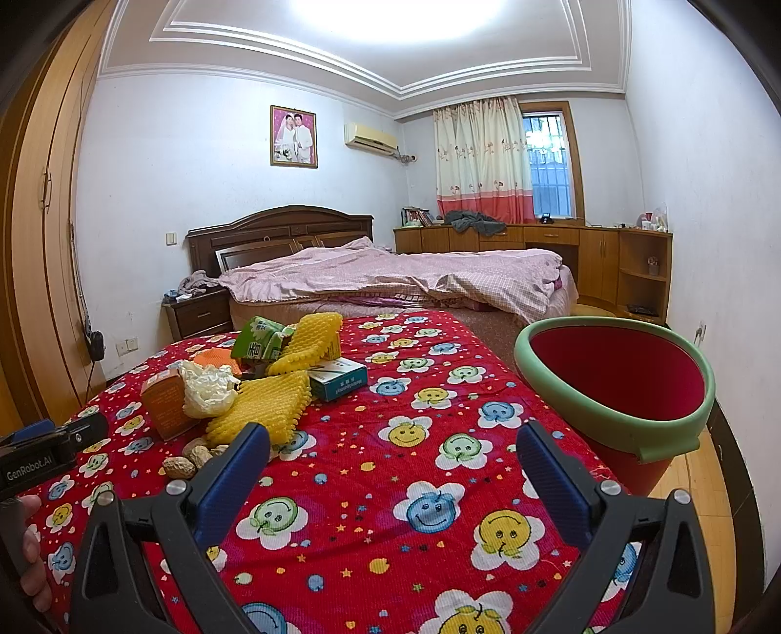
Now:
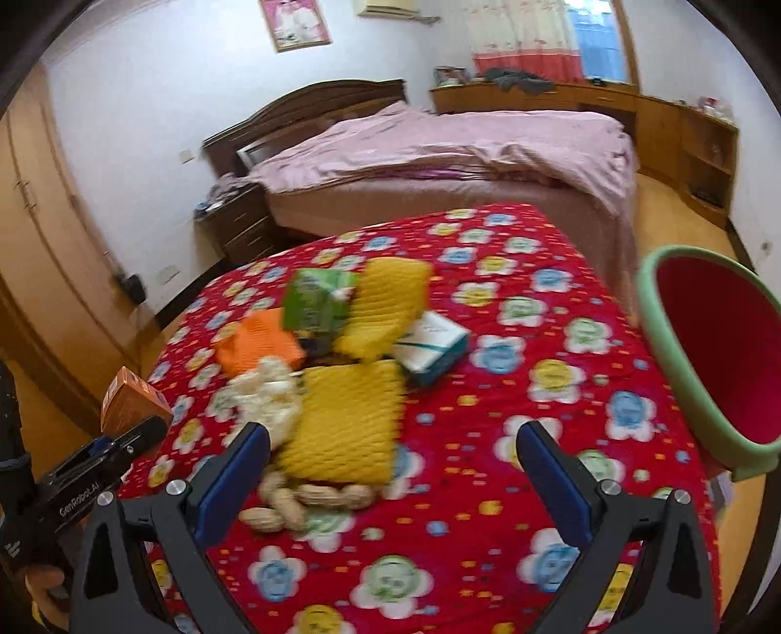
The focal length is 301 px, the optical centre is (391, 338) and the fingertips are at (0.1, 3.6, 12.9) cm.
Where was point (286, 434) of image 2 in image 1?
[217, 411]
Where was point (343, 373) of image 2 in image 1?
[269, 380]
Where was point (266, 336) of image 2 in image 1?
[218, 360]
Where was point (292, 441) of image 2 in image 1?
[221, 417]
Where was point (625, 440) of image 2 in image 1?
[493, 428]
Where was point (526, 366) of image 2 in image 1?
[411, 391]
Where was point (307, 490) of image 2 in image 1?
[221, 448]
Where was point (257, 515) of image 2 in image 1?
[175, 459]
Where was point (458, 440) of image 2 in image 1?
[347, 429]
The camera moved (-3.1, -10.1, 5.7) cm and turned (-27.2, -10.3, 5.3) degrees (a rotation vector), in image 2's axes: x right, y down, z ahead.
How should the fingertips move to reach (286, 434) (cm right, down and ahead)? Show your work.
Same point in image 1: (217, 411)
Lens distortion: noticeable, but triangulation still works here
With the camera's turn undone = (217, 411) rotated by (27.2, 10.3, -5.3) degrees = (285, 277)
Shift in y = 277 - 434 = -157 px
Pixels from centre = 277 - 338 = -61 px
Depth = (focal length * move down - pixels from centre * move ahead) / shift = (301 * (-10.1) - (-61) * 5.7) / (-157) = (-3040.1 - (-347.7)) / (-157) = -2692.4 / (-157) = 17.1 cm
Right of the camera ≈ -6.5 cm
Down from the camera ≈ 5.9 cm
From the fingertips = (right, down, depth) - fingertips = (-6.5, 5.9, 17.1) - (0.1, 3.6, 12.9) = (-6.6, 2.3, 4.2) cm
Is that point where the fingertips would close? no
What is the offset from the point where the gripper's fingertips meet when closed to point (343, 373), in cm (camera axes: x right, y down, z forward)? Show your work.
Same point in image 1: (269, 380)
Lens distortion: small
With the camera's turn undone = (269, 380) rotated by (27.2, 10.3, -5.3) degrees = (323, 243)
Shift in y = 243 - 373 = -130 px
Pixels from centre = 243 - 338 = -95 px
Depth = (focal length * move down - pixels from centre * move ahead) / shift = (301 * (-10.1) - (-95) * 5.7) / (-130) = (-3040.1 - (-541.5)) / (-130) = -2498.6 / (-130) = 19.2 cm
Right of the camera = (x - centre x) * depth / focal length = (343 - 391) * 19.2 / 301 = -3.1 cm
Down from the camera = (y - centre y) * depth / focal length = (373 - 338) * 19.2 / 301 = 2.2 cm
From the fingertips = (right, down, depth) - fingertips = (-3.1, 2.2, 19.2) - (0.1, 3.6, 12.9) = (-3.2, -1.4, 6.3) cm
Is that point where the fingertips would close? no
